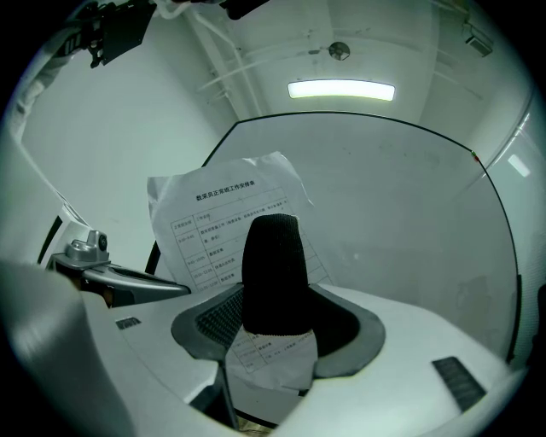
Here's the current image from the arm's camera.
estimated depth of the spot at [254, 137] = 41 centimeters.
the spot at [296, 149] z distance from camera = 32 centimeters.
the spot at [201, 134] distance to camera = 146 centimeters.
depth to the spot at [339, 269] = 18 centimeters.
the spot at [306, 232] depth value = 22 centimeters.
